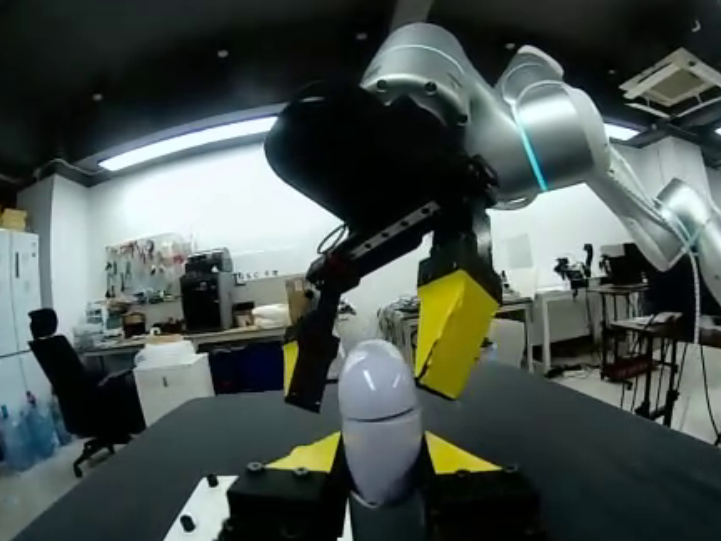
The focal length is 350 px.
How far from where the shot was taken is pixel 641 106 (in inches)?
99.57

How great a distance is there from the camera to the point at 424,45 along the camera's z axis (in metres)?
0.261

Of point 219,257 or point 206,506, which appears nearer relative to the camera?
point 206,506

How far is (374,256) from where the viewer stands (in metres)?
0.206

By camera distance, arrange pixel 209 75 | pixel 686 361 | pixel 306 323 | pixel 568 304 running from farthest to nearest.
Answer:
pixel 568 304
pixel 209 75
pixel 686 361
pixel 306 323

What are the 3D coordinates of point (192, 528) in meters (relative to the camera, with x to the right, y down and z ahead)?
(-0.148, 0.209, 0.211)

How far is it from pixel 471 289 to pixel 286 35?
3418 millimetres

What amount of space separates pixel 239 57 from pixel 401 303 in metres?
2.725

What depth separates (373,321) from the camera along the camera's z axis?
3052 mm

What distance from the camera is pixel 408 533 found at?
21.1cm

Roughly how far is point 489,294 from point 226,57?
3.546 m

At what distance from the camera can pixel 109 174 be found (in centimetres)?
310.9

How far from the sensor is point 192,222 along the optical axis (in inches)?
123.19

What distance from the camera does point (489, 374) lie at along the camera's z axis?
0.602 m

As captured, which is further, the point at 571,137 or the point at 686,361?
the point at 686,361

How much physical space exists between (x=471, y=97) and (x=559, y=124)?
0.277 ft

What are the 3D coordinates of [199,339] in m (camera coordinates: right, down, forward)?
(-1.255, 0.508, 2.491)

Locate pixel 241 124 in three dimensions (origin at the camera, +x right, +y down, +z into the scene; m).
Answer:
(-1.061, -1.299, 2.802)

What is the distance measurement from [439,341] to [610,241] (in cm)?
414.1

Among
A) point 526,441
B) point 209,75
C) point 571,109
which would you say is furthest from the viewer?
point 209,75

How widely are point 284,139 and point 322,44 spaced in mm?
3397

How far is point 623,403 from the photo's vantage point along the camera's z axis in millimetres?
1755

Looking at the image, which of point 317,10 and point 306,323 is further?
point 317,10
